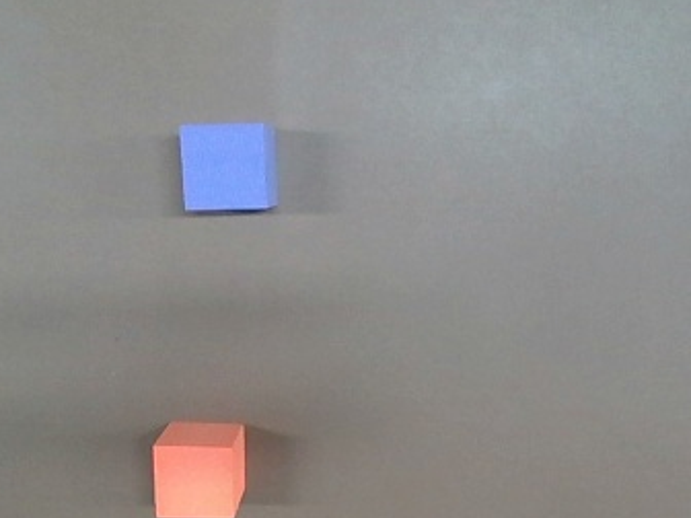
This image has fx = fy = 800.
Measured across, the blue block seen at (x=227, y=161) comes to 6.6 cm.
